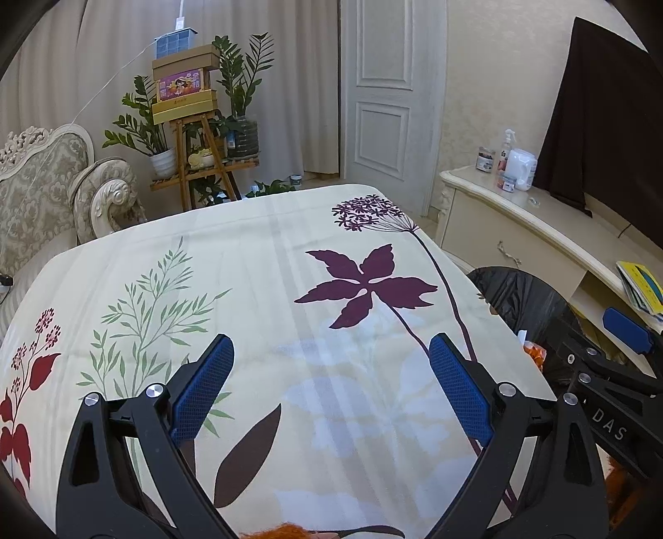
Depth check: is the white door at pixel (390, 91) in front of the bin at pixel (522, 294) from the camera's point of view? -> No.
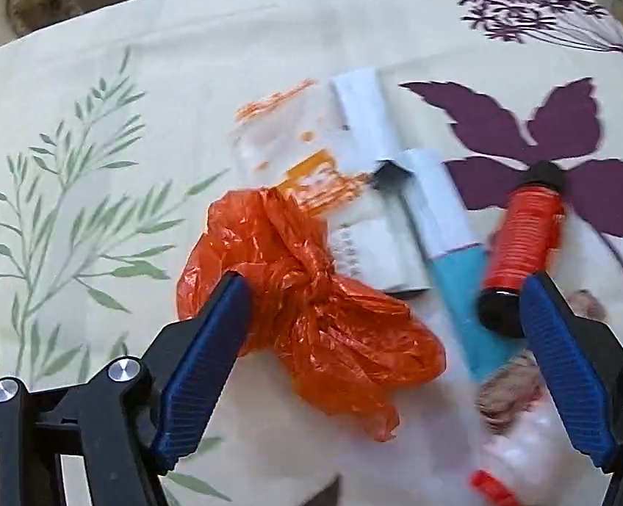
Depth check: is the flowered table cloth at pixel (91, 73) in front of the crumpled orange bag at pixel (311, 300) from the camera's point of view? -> No.
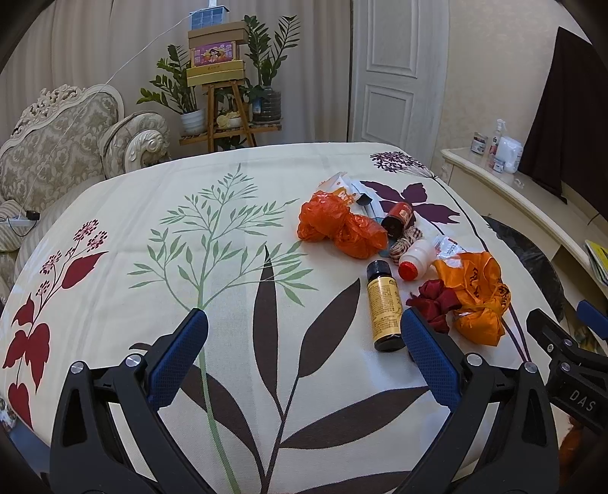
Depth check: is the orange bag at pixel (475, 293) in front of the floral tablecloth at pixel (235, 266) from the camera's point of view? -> Yes.
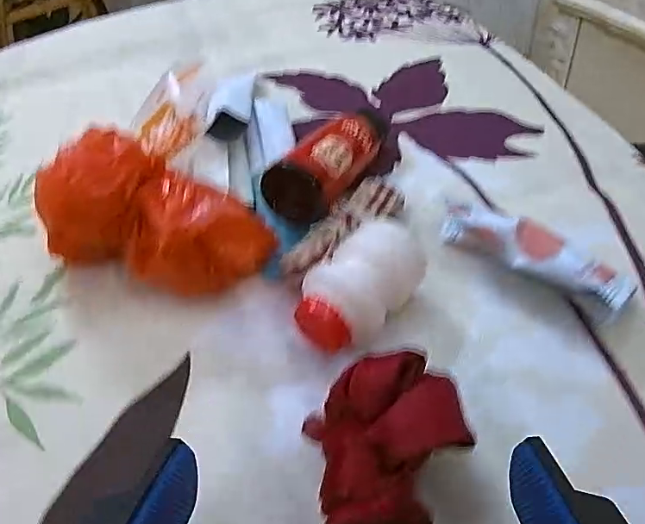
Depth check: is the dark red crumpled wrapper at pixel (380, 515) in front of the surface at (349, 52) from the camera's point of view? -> Yes.
